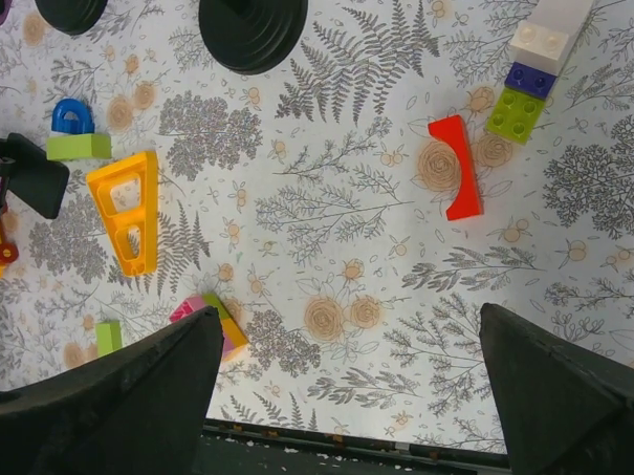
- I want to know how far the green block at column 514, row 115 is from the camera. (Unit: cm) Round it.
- 33 cm
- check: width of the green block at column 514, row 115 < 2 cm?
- no
